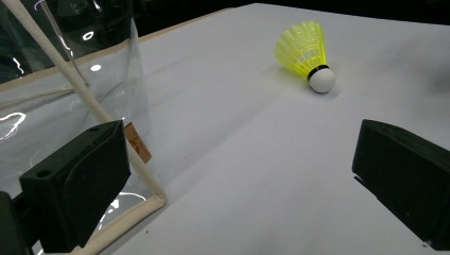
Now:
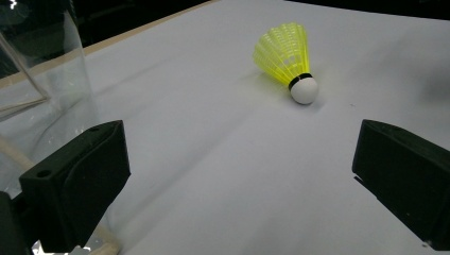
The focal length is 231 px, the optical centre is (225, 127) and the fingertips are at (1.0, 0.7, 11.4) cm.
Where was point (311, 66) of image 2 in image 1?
[328, 59]
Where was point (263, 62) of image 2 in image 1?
[284, 56]
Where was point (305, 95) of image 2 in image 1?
[322, 85]
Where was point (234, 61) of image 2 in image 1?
[254, 57]
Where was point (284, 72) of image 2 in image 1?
[304, 64]
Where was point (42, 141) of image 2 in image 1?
[88, 120]
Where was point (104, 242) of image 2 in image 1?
[153, 194]
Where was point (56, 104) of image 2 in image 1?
[96, 90]
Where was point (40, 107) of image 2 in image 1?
[82, 92]
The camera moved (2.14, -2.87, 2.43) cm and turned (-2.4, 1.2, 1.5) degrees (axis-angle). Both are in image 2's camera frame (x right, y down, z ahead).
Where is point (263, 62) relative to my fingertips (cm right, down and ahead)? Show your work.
Match in image 1: (284, 56)
Lens distortion: small
Corrected for the turn = (284, 56) rotated by (2.4, -1.2, -1.5) degrees = (278, 44)
Parallax in y = 44 - 62 = -18 px
Pixels from centre = 44 - 127 = -83 px
Depth = (focal length * move down - pixels from centre * move ahead) / parallax = (231 * (-2.87) - (-83) * 2.43) / (-18) = (-662.97 - (-201.69)) / (-18) = -461.28 / (-18) = 25.6 cm
Right of the camera = (x - centre x) * depth / focal length = (263 - 225) * 25.6 / 231 = 4.2 cm
Down from the camera = (y - centre y) * depth / focal length = (62 - 127) * 25.6 / 231 = -7.2 cm
Offset = (right, down, depth) - fingertips = (4.2, -7.2, 25.6) - (1.0, 0.7, 11.4) = (3.2, -7.9, 14.2) cm
Would the fingertips close on that exact spot? no
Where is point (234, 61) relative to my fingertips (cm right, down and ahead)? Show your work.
Match in image 1: (254, 57)
Lens distortion: small
Corrected for the turn = (254, 57) rotated by (2.4, -1.2, -1.5) degrees = (247, 46)
Parallax in y = 46 - 61 = -15 px
Pixels from centre = 46 - 127 = -81 px
Depth = (focal length * move down - pixels from centre * move ahead) / parallax = (231 * (-2.87) - (-81) * 2.43) / (-15) = (-662.97 - (-196.83)) / (-15) = -466.14 / (-15) = 31.1 cm
Right of the camera = (x - centre x) * depth / focal length = (234 - 225) * 31.1 / 231 = 1.2 cm
Down from the camera = (y - centre y) * depth / focal length = (61 - 127) * 31.1 / 231 = -8.9 cm
Offset = (right, down, depth) - fingertips = (1.2, -8.9, 31.1) - (1.0, 0.7, 11.4) = (0.2, -9.6, 19.7) cm
Would the fingertips close on that exact spot? no
